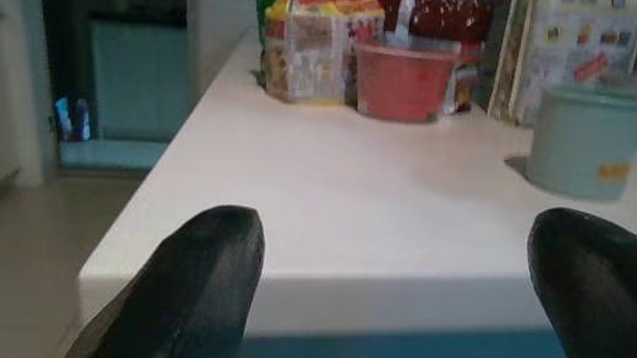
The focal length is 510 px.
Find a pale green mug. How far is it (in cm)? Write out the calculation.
Pixel: (586, 141)
Edges: (535, 128), (636, 152)
Size in the image = sqrt((636 - 535)**2 + (152 - 128)**2) = 104 px
Real size ~ 7.6 cm
Depth = focal length * real size / size in the image = 510 * 7.6 / 104 = 37.3 cm
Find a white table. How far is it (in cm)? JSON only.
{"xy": [368, 217], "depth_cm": 32.0}
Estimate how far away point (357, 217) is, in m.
0.318
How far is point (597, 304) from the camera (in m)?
0.078
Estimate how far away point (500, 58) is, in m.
0.724
